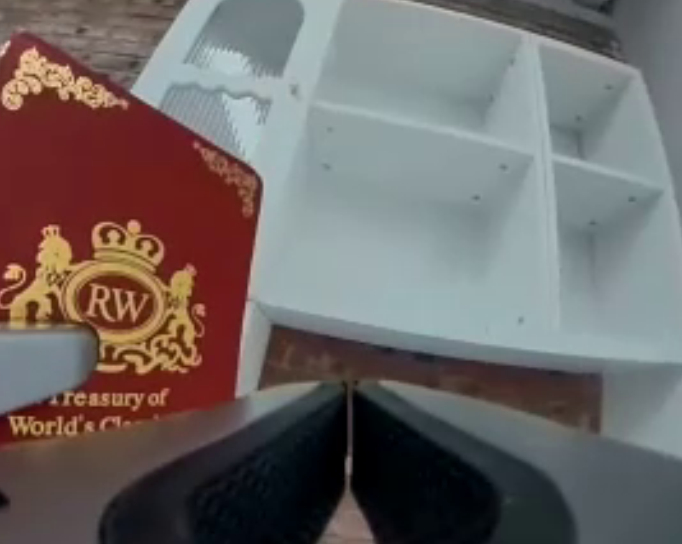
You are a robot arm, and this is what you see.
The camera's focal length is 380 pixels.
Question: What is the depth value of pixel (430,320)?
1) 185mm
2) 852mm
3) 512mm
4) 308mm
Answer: 3

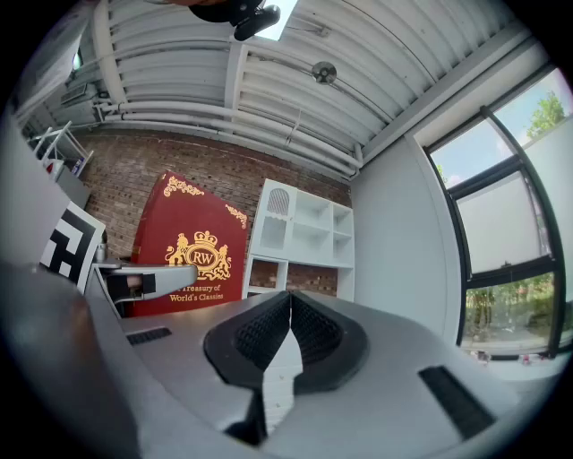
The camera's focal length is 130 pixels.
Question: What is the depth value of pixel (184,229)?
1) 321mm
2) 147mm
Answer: 2

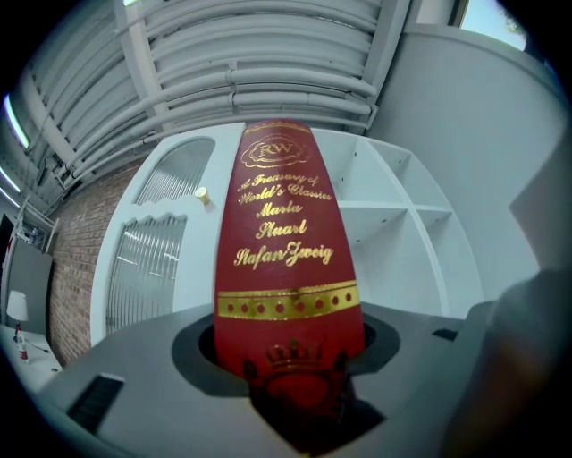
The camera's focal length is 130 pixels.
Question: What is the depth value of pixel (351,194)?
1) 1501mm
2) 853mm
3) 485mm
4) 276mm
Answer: 3

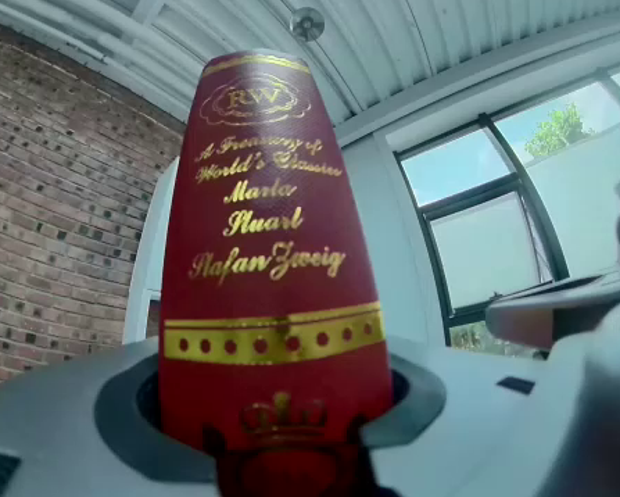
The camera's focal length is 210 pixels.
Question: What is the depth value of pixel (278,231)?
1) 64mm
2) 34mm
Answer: 1

